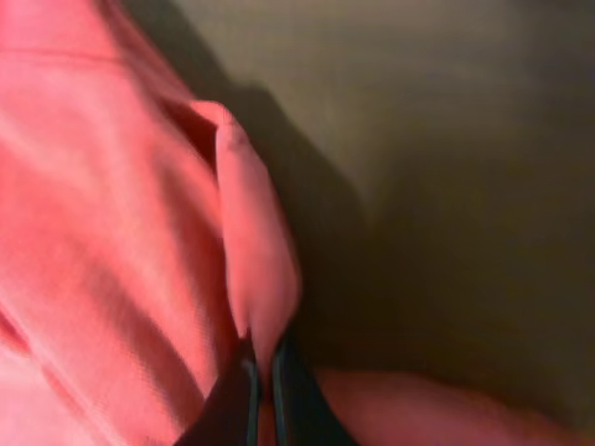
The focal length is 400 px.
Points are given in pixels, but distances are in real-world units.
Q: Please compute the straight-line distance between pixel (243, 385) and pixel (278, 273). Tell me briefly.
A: Going straight from pixel (243, 385) to pixel (278, 273) covers 4.3 centimetres.
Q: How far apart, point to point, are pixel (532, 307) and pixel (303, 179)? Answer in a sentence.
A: The vector from pixel (532, 307) to pixel (303, 179) has a length of 7.3 centimetres.
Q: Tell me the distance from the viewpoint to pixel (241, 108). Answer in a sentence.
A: The distance from the camera to pixel (241, 108) comes out to 12.7 centimetres.
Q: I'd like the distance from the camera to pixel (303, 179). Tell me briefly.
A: Pixel (303, 179) is at a depth of 12.4 centimetres.
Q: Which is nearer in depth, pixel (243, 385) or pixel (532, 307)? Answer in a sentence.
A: Weighing pixel (243, 385) against pixel (532, 307) for camera distance, the nearer is pixel (243, 385).
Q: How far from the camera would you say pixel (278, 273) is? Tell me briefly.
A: Pixel (278, 273) has a depth from the camera of 10.9 centimetres.
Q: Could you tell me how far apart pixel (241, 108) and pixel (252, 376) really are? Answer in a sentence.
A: Measured point to point, pixel (241, 108) and pixel (252, 376) are 8.5 centimetres apart.
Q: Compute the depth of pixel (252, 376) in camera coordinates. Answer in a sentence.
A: Seen from the camera, pixel (252, 376) lies at a depth of 7.2 centimetres.
